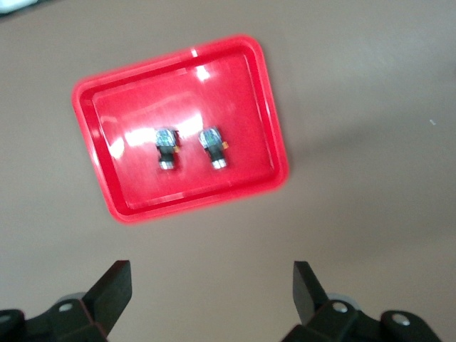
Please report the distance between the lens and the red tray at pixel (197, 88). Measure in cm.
About 48.5 cm
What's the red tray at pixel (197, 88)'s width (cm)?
About 33.2 cm
